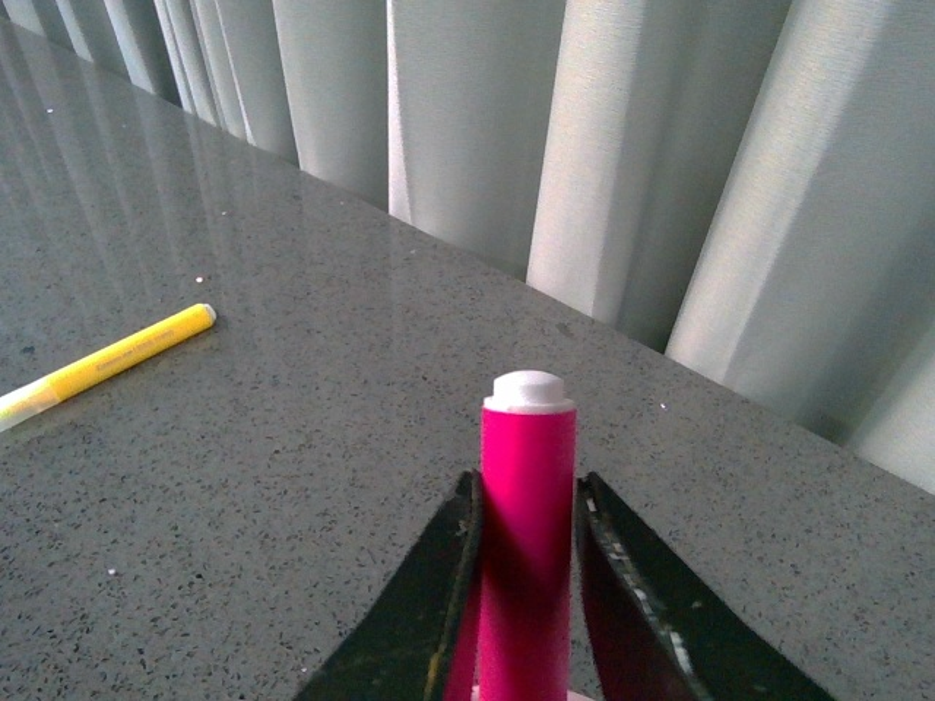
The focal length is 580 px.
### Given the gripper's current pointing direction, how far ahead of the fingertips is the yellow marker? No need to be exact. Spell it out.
seventeen centimetres

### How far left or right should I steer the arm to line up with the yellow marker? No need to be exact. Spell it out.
left: twenty-three centimetres

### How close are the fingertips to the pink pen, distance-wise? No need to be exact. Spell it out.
two centimetres

